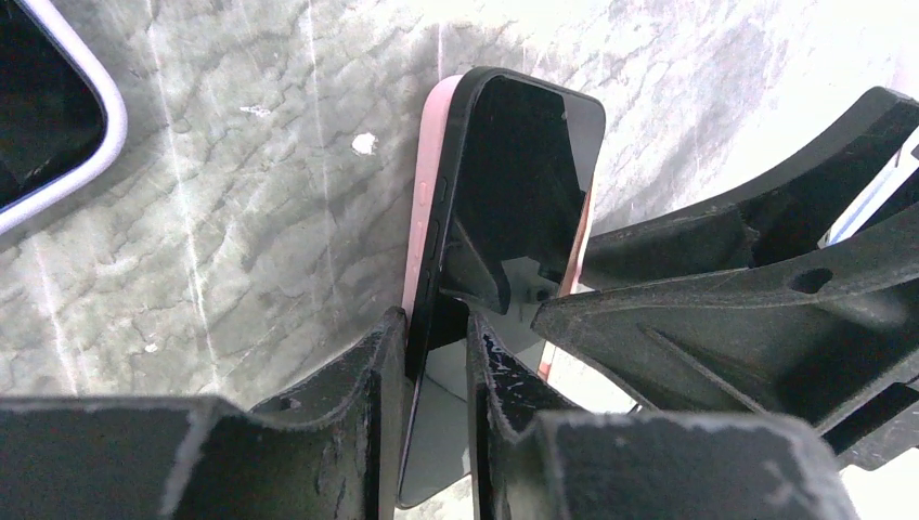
The phone at <62, 105> lies at roughly 8 cm from the camera.
The side-to-side move that centers the gripper on the phone at <62, 105> is 7 cm to the left.
